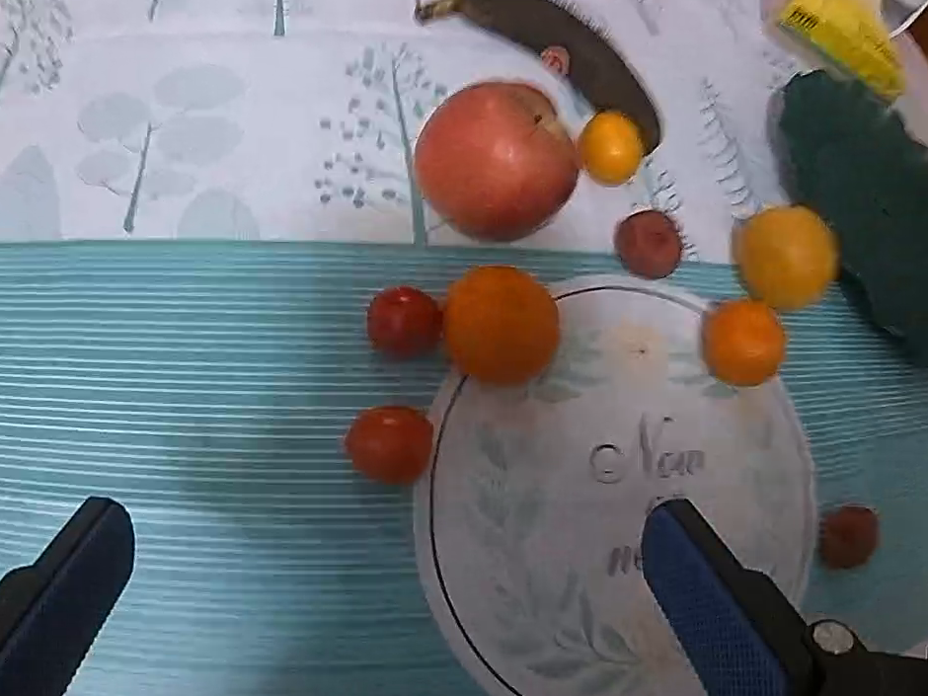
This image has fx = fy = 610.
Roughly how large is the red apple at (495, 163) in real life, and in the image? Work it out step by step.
Actual span: about 6.4 cm
Edge pixels: (457, 91), (533, 233)
Span in the image = sqrt((533 - 457)^2 + (233 - 91)^2) = 161 px
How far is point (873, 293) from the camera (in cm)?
26.1
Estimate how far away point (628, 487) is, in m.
0.228
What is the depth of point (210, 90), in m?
0.278
